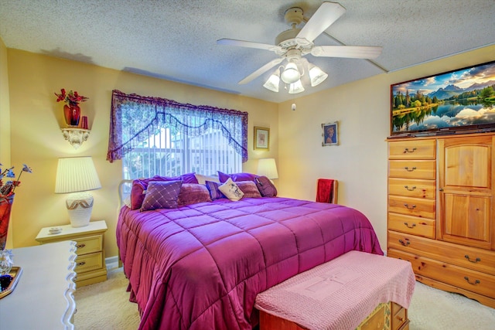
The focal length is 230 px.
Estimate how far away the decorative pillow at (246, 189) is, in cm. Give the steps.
Edges: (235, 182), (261, 196)
True size ≈ 43.2 cm
Size in pixels = √((261 − 235)² + (196 − 182)²) = 30 px
Distance = focal length × true size / size in pixels = 230 × 43.2 / 30 = 331.2 cm
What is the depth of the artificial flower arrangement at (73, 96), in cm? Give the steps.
Edges: (54, 93), (87, 100)
True size ≈ 38.4 cm
Size in pixels = √((87 − 54)² + (100 − 93)²) = 34 px
Distance = focal length × true size / size in pixels = 230 × 38.4 / 34 = 259.8 cm
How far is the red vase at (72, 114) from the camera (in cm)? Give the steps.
Edges: (71, 104), (71, 126)
True size ≈ 24.4 cm
Size in pixels = 126 − 104 = 22 px
Distance = focal length × true size / size in pixels = 230 × 24.4 / 22 = 255.1 cm
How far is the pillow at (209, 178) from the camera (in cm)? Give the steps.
Edges: (196, 178), (219, 181)
True size ≈ 34.0 cm
Size in pixels = √((219 − 196)² + (181 − 178)²) = 23 px
Distance = focal length × true size / size in pixels = 230 × 34.0 / 23 = 340.0 cm
